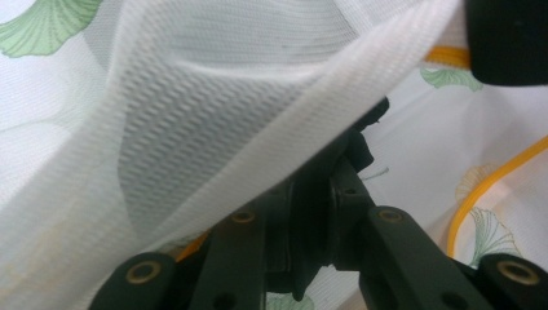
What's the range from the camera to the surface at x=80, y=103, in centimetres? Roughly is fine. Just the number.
14
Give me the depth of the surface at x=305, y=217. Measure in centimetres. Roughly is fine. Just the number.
8
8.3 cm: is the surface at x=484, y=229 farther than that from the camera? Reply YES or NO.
YES
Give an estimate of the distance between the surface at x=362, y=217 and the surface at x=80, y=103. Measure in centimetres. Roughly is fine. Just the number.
14
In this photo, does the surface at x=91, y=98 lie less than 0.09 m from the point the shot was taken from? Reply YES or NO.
NO
